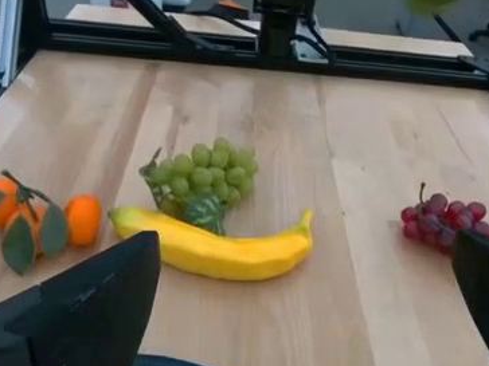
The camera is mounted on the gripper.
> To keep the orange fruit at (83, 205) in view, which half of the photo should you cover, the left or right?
Right
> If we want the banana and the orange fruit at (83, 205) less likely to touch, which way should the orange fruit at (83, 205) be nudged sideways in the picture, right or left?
Left
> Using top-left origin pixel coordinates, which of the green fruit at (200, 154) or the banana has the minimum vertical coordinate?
The green fruit
